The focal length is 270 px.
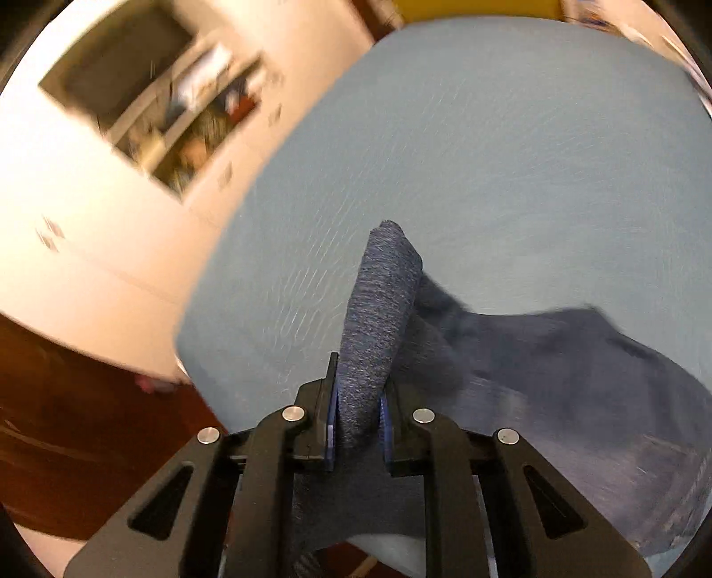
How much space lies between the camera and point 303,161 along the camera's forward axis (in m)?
0.631

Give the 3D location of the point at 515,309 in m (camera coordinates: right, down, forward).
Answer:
(0.189, 0.018, 0.292)

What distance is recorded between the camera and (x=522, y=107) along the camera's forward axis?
388 mm

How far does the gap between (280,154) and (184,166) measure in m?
0.896

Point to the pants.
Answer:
(378,320)

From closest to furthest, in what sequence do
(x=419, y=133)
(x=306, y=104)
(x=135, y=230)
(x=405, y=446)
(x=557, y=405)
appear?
(x=405, y=446)
(x=557, y=405)
(x=419, y=133)
(x=135, y=230)
(x=306, y=104)

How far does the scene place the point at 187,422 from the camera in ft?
4.278

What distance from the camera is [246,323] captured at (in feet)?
1.639

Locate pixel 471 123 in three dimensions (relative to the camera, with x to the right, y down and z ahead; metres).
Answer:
(0.223, -0.337, 0.430)

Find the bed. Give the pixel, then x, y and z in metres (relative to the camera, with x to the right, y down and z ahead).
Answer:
[490,156], at (0.223, -0.235, 0.385)

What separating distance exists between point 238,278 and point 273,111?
143.9 cm

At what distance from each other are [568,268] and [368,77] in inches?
33.39

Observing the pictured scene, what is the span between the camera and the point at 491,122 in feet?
1.344

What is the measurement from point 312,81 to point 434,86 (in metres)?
1.468

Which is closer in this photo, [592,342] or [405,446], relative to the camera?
[405,446]

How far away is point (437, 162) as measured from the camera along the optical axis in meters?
0.431

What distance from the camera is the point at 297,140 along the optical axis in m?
0.706

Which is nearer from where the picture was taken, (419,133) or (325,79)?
(419,133)

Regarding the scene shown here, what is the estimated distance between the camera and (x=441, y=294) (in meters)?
0.341
